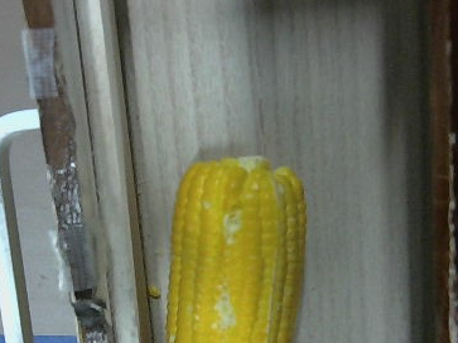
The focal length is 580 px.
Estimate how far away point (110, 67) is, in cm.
21.1
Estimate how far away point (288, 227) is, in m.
0.218
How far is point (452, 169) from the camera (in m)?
0.168
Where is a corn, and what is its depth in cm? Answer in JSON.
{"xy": [239, 223], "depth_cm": 21.1}
